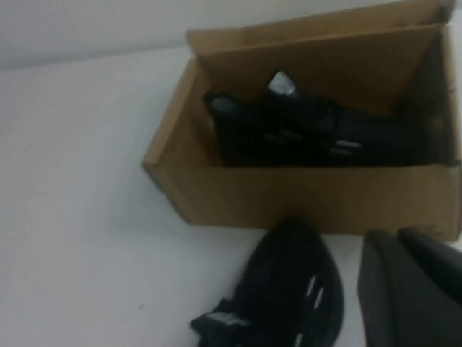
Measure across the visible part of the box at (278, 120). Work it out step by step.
True size ≈ 32.0 cm
Edge pixels: (162, 120), (456, 120)
Apparent size = 456 - 162 = 294 px
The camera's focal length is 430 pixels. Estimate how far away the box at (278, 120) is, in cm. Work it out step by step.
Depth = focal length · true size / apparent size = 430 · 32.0 / 294 = 46.8 cm
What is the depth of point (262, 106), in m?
0.547
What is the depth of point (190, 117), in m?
0.575
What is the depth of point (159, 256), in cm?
55.1
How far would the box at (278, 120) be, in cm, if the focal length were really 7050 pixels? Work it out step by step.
Depth = focal length · true size / apparent size = 7050 · 32.0 / 294 = 767.3 cm
